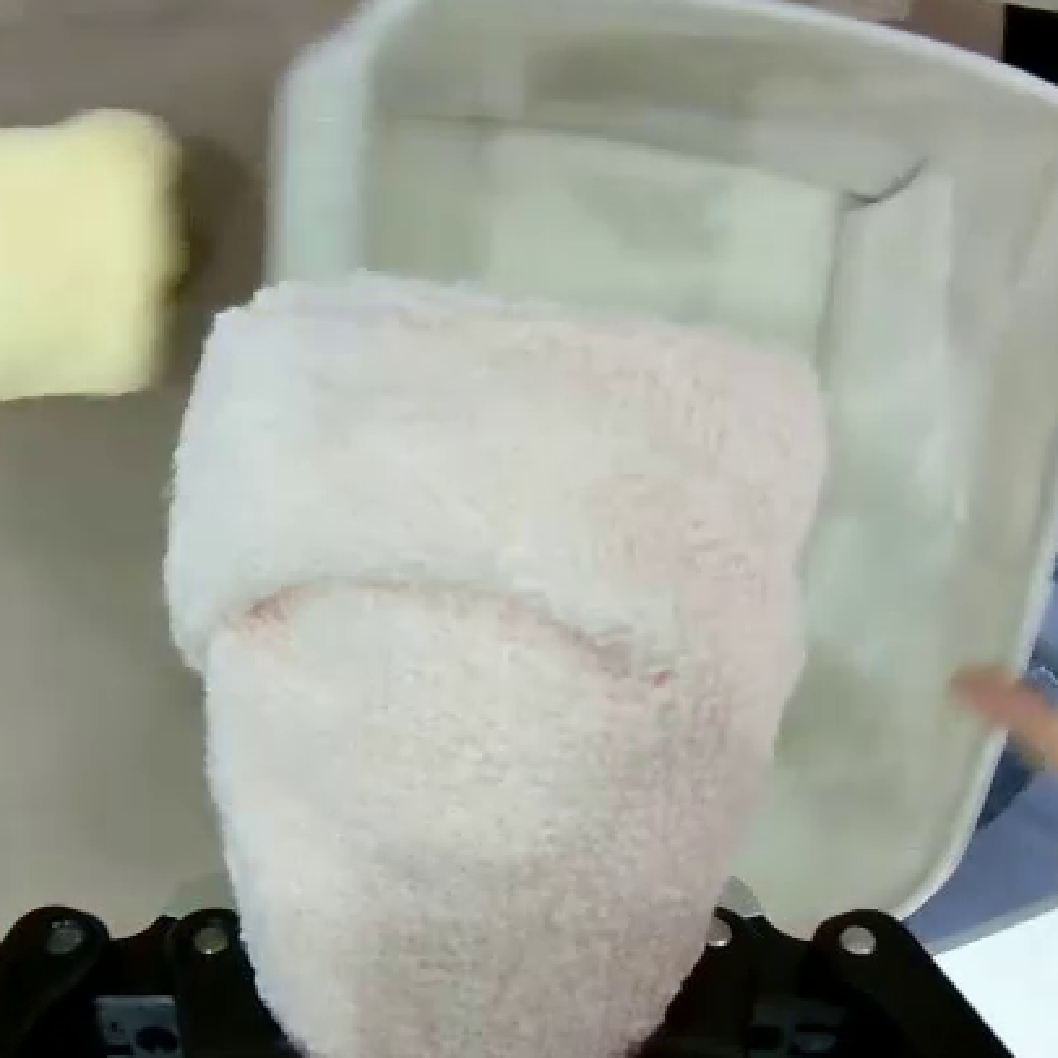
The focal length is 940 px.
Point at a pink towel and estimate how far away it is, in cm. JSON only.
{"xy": [496, 720], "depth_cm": 8.1}
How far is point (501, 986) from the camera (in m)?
0.09
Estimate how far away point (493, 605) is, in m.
0.08
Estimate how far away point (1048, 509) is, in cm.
25.4
